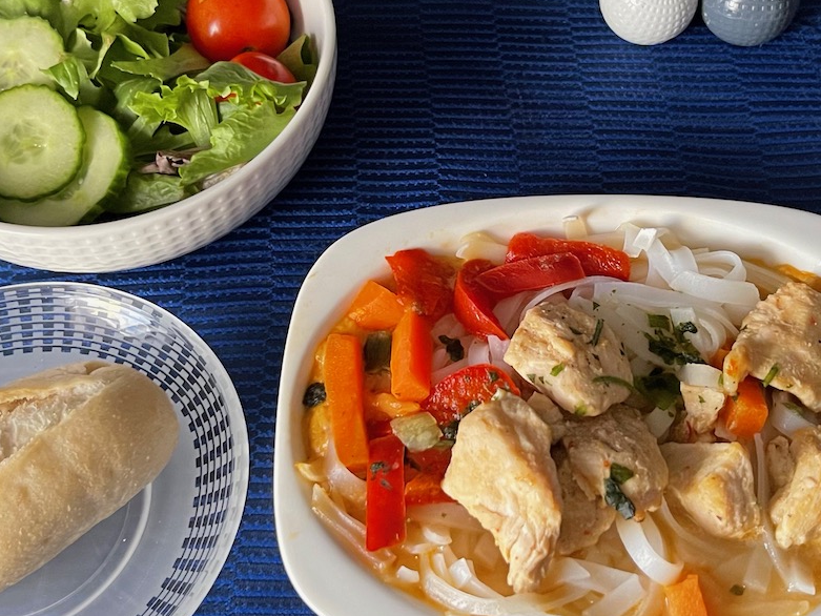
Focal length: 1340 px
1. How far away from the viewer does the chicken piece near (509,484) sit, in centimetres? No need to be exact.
39 centimetres
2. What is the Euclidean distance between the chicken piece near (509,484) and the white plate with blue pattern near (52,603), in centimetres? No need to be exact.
14 centimetres
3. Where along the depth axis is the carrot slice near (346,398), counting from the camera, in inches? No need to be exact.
16 inches
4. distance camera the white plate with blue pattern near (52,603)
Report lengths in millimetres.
404 millimetres
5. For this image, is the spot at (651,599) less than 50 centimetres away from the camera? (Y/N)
Y
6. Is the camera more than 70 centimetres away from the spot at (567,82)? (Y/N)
N
